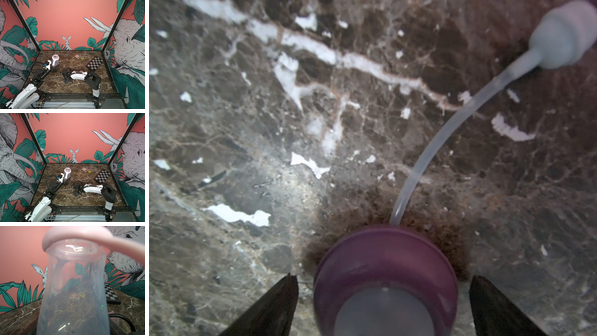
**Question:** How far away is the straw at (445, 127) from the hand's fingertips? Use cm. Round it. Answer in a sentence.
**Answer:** Right now, the straw at (445, 127) is 8 cm from the gripper tips.

